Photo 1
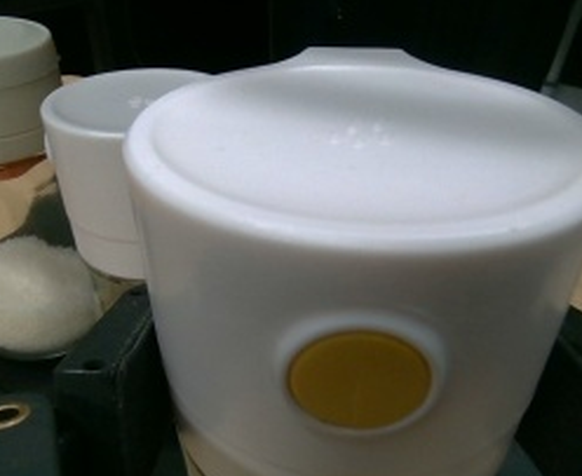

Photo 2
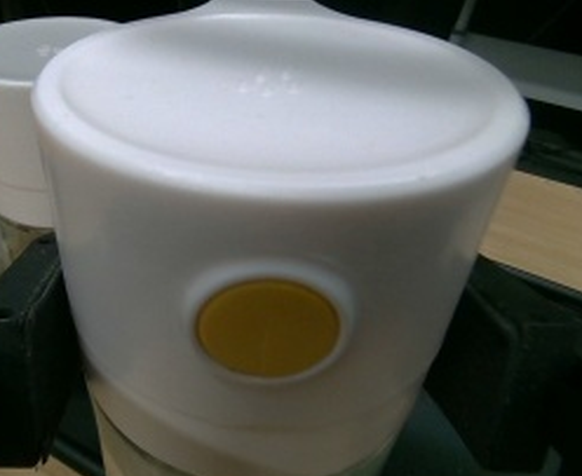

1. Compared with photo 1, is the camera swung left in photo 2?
No.
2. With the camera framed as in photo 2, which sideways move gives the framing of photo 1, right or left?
Left.
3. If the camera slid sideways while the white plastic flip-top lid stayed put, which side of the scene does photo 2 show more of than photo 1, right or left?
Right.
